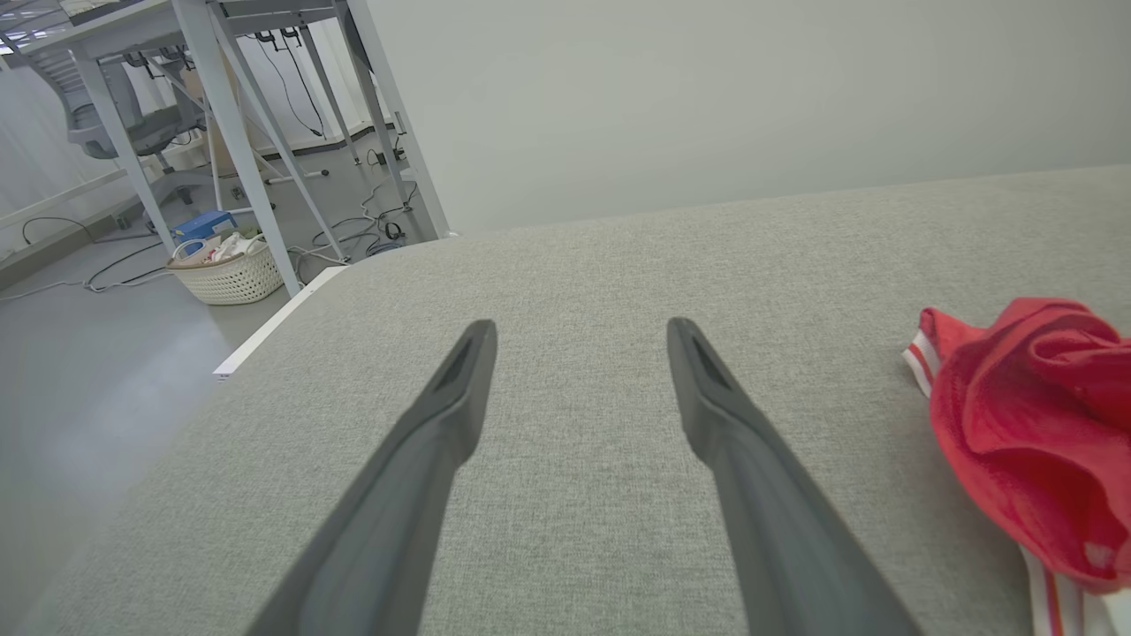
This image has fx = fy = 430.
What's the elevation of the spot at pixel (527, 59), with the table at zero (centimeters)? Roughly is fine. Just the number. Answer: 12
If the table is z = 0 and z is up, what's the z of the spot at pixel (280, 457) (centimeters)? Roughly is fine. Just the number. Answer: 0
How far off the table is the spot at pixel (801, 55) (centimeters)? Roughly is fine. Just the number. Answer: 6
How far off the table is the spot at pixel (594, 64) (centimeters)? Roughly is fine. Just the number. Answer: 9
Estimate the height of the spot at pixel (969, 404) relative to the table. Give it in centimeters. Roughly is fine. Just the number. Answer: 4
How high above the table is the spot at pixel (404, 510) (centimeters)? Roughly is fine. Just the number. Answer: 14
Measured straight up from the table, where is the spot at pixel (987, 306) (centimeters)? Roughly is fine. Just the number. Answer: 0
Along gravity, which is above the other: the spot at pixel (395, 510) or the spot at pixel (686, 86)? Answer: spot at pixel (395, 510)
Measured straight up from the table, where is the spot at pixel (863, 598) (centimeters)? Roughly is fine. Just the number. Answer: 13
